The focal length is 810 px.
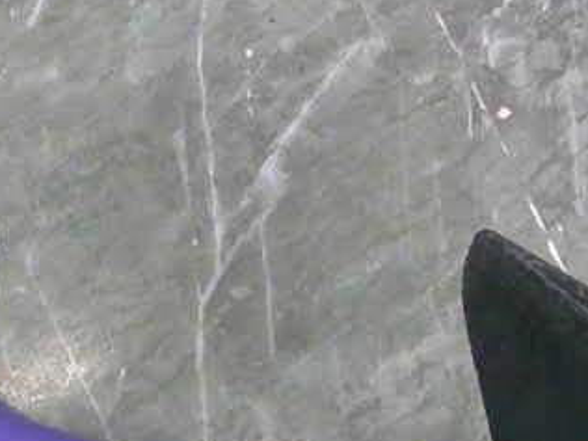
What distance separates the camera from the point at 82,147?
350 mm

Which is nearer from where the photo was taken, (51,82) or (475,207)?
(51,82)

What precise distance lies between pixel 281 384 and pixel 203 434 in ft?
0.124

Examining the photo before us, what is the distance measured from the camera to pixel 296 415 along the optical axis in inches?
13.35

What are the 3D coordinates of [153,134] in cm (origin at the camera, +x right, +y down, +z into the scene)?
(-6.4, -3.9, 35.9)

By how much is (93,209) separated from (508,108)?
0.675 feet

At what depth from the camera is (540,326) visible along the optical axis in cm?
11.1

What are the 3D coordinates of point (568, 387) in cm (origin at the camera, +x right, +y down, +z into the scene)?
(3.3, 2.0, 10.2)

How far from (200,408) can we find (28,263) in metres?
0.093

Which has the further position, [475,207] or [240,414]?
[475,207]

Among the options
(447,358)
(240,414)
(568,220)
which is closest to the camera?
(240,414)

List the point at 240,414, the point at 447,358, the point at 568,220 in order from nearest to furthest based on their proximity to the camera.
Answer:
the point at 240,414, the point at 447,358, the point at 568,220

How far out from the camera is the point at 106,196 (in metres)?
0.347

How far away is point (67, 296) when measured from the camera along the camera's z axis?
0.333m

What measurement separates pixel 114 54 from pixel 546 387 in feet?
0.976

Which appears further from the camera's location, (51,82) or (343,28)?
(343,28)

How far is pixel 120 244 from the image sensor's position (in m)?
0.343

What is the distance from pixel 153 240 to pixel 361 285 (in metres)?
0.093

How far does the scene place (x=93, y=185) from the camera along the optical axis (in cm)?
34.7

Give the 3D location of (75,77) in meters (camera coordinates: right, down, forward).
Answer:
(-0.100, -0.065, 0.358)

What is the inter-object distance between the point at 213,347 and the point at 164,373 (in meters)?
0.022

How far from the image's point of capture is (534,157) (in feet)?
1.290

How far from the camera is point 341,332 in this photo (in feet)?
1.155
